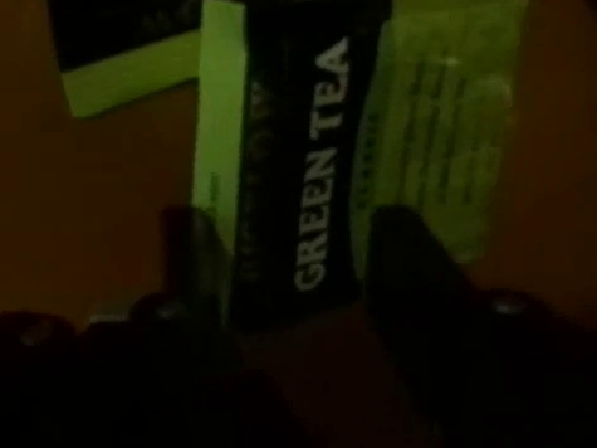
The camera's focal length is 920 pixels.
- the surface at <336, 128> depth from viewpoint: 173 mm
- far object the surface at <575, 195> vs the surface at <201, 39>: the surface at <575, 195>
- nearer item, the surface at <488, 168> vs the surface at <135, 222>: the surface at <135, 222>
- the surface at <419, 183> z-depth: 196 mm
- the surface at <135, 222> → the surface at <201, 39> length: 36 mm
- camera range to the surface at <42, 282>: 162 mm
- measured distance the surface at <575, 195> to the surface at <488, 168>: 37 mm
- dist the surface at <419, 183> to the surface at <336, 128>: 30 mm
